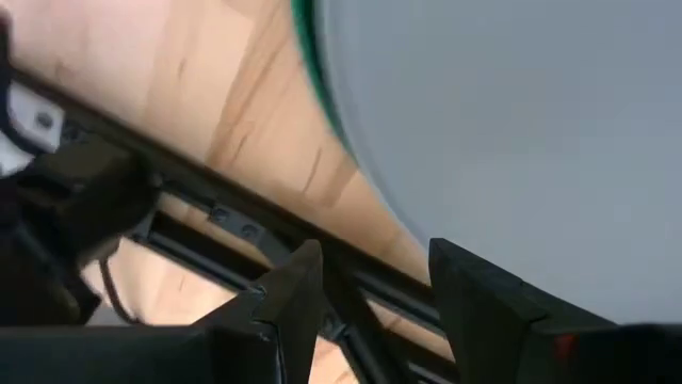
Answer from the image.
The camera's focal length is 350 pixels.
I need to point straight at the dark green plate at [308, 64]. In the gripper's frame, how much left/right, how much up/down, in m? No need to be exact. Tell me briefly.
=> It's 0.03 m left and 0.06 m up.
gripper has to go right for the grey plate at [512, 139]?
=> yes
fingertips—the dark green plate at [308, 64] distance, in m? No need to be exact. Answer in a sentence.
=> The separation between the fingertips and the dark green plate at [308, 64] measures 0.12 m.
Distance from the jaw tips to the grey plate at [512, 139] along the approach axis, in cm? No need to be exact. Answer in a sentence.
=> The axial distance from the jaws to the grey plate at [512, 139] is 9 cm.
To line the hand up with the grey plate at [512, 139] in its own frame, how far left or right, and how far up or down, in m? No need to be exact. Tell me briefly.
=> Shift 0.08 m right and 0.02 m up.
